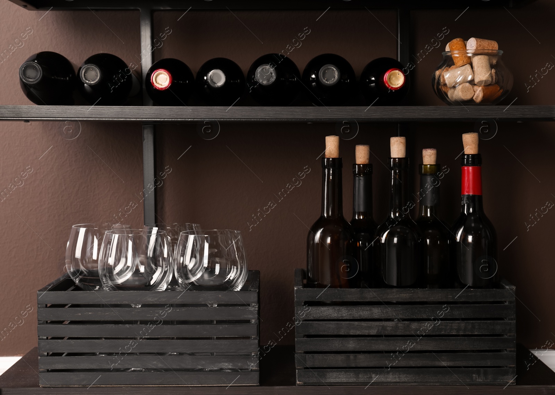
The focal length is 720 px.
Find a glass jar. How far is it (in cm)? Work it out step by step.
Pixel: (472, 77)
Endpoints: (432, 79), (512, 76)
Apparent size = √((512 − 432)² + (79 − 76)²) = 80 px
Physical size ≈ 13.1 cm
Depth = focal length × physical size / apparent size = 720 × 13.1 / 80 = 117.9 cm
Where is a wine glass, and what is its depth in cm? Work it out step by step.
Pixel: (211, 259)
Endpoints: (174, 254), (246, 265)
Apparent size = √((246 − 174)² + (265 − 254)²) = 73 px
Physical size ≈ 11.4 cm
Depth = focal length × physical size / apparent size = 720 × 11.4 / 73 = 112.4 cm
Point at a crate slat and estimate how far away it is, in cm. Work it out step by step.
Pixel: (151, 333)
Endpoints: (37, 332), (257, 330)
Apparent size = √((257 − 37)² + (332 − 330)²) = 220 px
Physical size ≈ 34.1 cm
Depth = focal length × physical size / apparent size = 720 × 34.1 / 220 = 111.6 cm
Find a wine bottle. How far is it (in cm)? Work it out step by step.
Pixel: (474, 225)
Endpoints: (468, 133), (478, 287)
Apparent size = √((478 − 468)² + (287 − 133)²) = 154 px
Physical size ≈ 25.0 cm
Depth = focal length × physical size / apparent size = 720 × 25.0 / 154 = 116.9 cm
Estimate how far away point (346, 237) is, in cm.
116.9
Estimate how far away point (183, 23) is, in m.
1.33
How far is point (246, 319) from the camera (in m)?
1.12
